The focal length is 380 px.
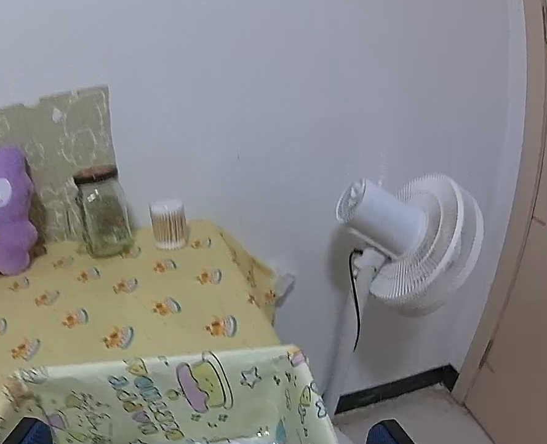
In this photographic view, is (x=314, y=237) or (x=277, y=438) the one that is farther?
(x=314, y=237)

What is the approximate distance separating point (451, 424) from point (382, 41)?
1205 millimetres

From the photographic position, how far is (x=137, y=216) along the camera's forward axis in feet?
2.29

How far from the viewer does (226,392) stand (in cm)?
22.8

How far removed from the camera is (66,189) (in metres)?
0.63

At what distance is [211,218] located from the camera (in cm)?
75.2

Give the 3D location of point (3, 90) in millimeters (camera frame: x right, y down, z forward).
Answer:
(-454, -271, 528)

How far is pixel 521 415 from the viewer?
3.006ft

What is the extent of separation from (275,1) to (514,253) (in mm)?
924

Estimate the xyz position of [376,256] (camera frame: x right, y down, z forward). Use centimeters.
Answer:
(20.1, 5.9, 71.7)

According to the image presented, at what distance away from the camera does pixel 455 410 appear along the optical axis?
3.851 ft

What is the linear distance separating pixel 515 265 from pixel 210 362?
109.6cm

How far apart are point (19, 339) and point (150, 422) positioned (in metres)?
0.27

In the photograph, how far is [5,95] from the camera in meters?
0.53

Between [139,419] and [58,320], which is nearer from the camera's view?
[139,419]

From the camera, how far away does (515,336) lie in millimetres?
983

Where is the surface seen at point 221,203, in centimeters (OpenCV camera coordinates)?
(-10.2, -3.7, 75.0)

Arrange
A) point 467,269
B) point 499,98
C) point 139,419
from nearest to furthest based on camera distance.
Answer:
point 139,419
point 467,269
point 499,98

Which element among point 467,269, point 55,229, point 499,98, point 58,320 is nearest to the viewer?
point 58,320

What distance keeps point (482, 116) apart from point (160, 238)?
34.28 inches

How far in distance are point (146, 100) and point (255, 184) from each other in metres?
0.27

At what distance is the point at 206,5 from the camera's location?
0.61 m
